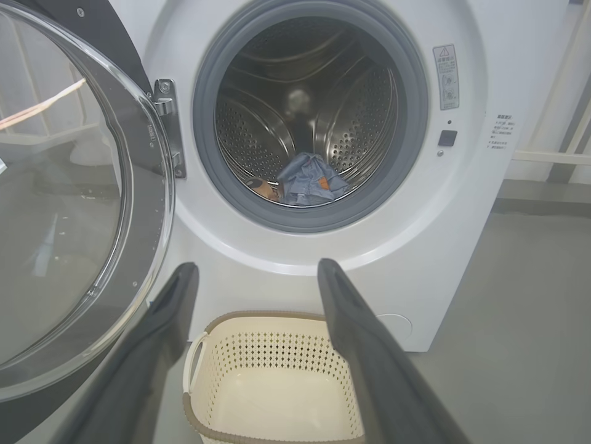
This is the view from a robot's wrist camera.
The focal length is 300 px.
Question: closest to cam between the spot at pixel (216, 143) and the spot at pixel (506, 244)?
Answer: The spot at pixel (216, 143) is nearer.

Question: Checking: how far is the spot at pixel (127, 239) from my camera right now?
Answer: 315 mm, roughly.

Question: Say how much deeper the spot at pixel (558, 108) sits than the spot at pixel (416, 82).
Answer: The spot at pixel (558, 108) is 823 mm farther back.

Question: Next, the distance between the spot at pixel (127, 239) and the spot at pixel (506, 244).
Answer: Somewhere around 1146 mm.

